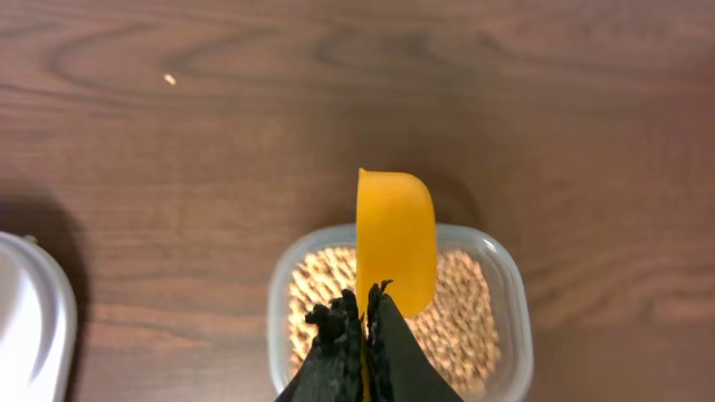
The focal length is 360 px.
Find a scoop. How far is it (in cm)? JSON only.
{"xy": [396, 210], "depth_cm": 13.4}
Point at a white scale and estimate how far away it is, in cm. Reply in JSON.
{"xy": [38, 305], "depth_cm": 23.7}
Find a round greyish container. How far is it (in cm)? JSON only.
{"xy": [507, 383], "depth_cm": 21.6}
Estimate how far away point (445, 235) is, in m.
0.242
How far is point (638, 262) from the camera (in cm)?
31.9
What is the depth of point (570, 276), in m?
0.310
